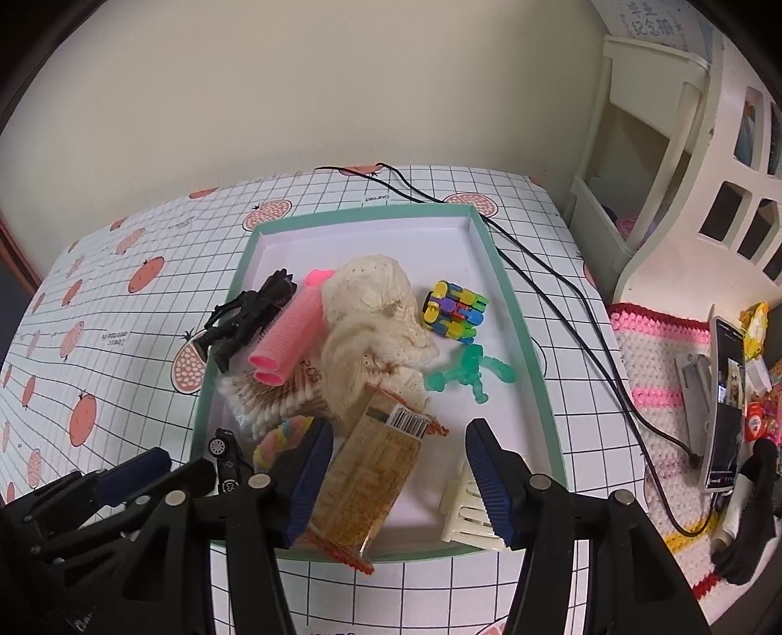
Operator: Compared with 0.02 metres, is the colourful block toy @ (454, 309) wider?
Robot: Yes.
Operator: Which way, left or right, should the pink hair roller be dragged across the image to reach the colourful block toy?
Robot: Right.
